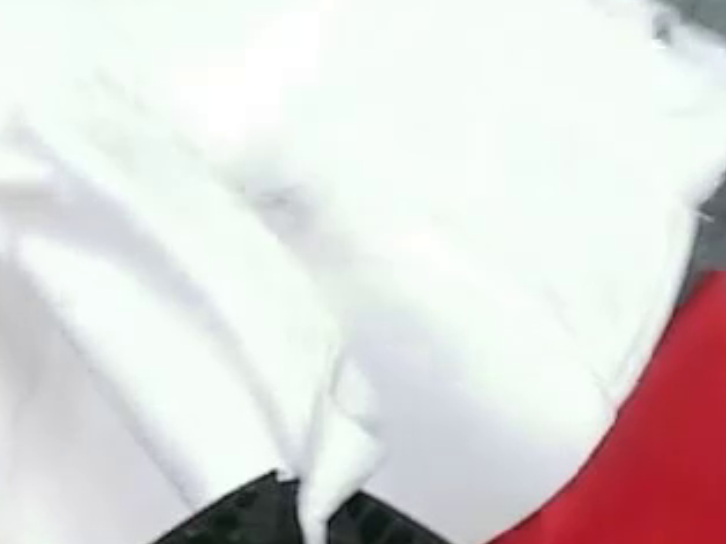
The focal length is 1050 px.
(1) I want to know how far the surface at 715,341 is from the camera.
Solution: Roughly 267 mm.
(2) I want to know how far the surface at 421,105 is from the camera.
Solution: Roughly 239 mm.
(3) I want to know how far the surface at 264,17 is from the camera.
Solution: Roughly 240 mm.
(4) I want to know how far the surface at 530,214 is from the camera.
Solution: Roughly 232 mm.
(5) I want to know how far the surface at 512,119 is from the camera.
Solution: Roughly 241 mm.
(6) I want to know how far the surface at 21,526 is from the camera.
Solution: Roughly 223 mm.
